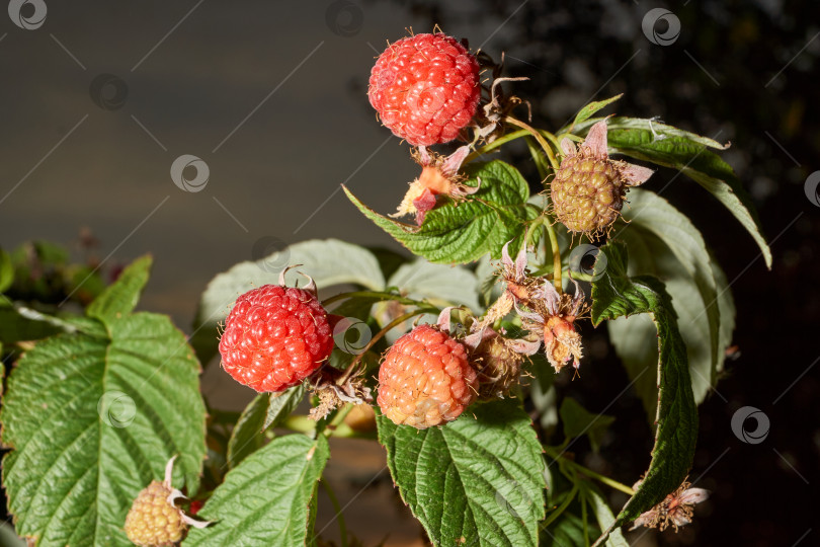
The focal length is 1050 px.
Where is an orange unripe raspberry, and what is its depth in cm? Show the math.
Pixel: (425, 379)
Opposite edges: (394, 422), (455, 340)
Size in the image = sqrt((455 - 394)^2 + (422 - 340)^2) = 102 px
Physical size: about 1.7 cm
Distance = focal length * physical size / size in the image = 1050 * 1.7 / 102 = 17.5 cm
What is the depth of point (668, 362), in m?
0.182
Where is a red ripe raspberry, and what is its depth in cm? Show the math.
Pixel: (275, 337)
Opposite edges: (224, 368), (324, 309)
Size in the image = sqrt((324 - 224)^2 + (368 - 309)^2) = 116 px
Physical size: about 2.1 cm
Distance = focal length * physical size / size in the image = 1050 * 2.1 / 116 = 19.0 cm
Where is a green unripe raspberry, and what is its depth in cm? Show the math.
Pixel: (587, 192)
Opposite edges: (583, 148), (591, 231)
Size in the image = sqrt((591 - 583)^2 + (231 - 148)^2) = 83 px
Physical size: about 1.4 cm
Distance = focal length * physical size / size in the image = 1050 * 1.4 / 83 = 17.7 cm
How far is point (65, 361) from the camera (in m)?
0.245
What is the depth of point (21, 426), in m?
0.234
